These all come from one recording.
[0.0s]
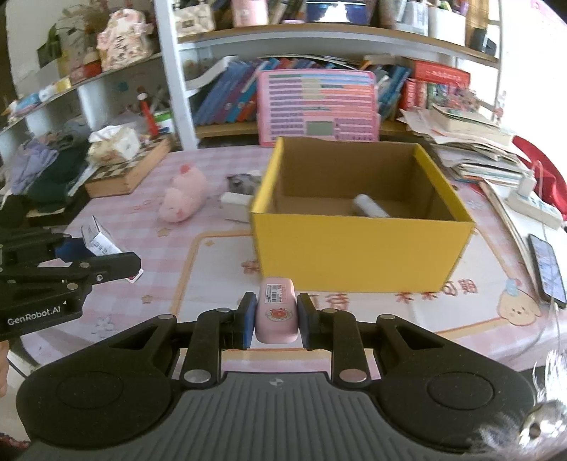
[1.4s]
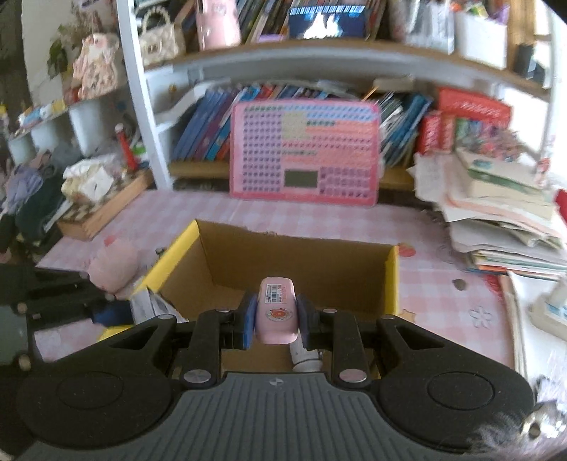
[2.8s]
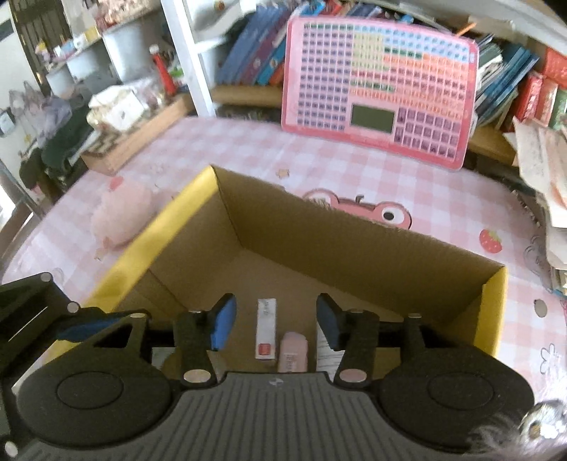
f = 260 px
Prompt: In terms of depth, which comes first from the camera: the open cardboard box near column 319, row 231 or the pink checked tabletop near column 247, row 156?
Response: the open cardboard box

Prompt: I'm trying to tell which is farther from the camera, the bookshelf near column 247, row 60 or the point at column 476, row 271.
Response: the bookshelf near column 247, row 60

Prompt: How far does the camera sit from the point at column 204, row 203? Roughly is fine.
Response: roughly 22 cm

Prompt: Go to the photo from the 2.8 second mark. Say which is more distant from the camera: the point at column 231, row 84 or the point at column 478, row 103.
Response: the point at column 231, row 84

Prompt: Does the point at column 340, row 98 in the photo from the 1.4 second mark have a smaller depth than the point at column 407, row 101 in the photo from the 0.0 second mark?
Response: yep

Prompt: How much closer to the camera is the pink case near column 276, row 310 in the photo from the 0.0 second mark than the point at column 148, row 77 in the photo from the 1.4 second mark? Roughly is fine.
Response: 39 cm

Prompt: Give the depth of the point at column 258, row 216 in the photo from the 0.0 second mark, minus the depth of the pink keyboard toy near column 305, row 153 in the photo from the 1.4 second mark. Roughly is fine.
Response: -27 cm

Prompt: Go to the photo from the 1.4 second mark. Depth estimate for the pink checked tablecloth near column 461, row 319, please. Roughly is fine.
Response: roughly 29 cm

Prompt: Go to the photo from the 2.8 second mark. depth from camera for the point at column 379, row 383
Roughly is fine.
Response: roughly 5 cm

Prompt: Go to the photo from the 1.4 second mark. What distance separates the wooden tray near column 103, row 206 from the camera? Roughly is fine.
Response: roughly 55 cm

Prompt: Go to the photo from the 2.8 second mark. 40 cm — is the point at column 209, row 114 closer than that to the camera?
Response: nope

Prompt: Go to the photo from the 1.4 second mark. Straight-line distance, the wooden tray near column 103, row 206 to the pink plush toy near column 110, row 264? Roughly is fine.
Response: roughly 27 cm

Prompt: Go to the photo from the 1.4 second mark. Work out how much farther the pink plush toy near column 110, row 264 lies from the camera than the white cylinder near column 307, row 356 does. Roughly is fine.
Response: roughly 10 cm

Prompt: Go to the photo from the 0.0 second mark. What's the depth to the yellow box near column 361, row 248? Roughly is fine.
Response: roughly 27 cm

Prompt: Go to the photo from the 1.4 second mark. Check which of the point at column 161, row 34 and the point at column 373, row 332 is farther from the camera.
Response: the point at column 161, row 34

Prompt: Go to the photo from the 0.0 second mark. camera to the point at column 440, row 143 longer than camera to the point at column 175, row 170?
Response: nope

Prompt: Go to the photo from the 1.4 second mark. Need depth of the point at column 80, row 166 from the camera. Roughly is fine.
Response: roughly 55 cm

